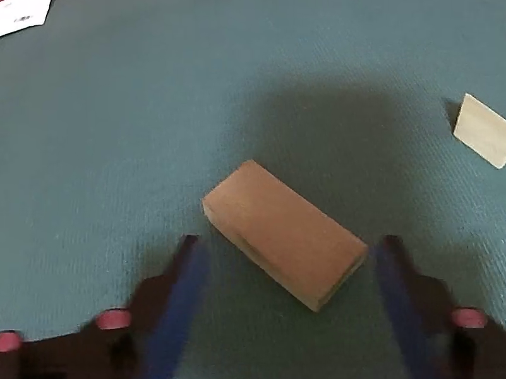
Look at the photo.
<question>To slide the brown block at pixel <286, 234> toward the small white paper tag at pixel <23, 10>, which way should I push it, left or right, from the camera's view?</question>
<answer>left</answer>
<question>If a scanner moves across this frame left to right, which of the brown block at pixel <286, 234> or the small white paper tag at pixel <23, 10> gets scanned earlier?</question>
<answer>the small white paper tag</answer>
<question>Compared with the small white paper tag at pixel <23, 10>, does the brown block at pixel <286, 234> need the focus ring turned more toward minimum focus?</question>
<answer>yes</answer>
<question>If you set aside whichever of the brown block at pixel <286, 234> and the small white paper tag at pixel <23, 10> is farther from the camera, is the small white paper tag at pixel <23, 10> what remains?</question>
<answer>no</answer>
<question>If this photo were flipped upside down, would the brown block at pixel <286, 234> appear below the small white paper tag at pixel <23, 10>?</question>
<answer>no</answer>
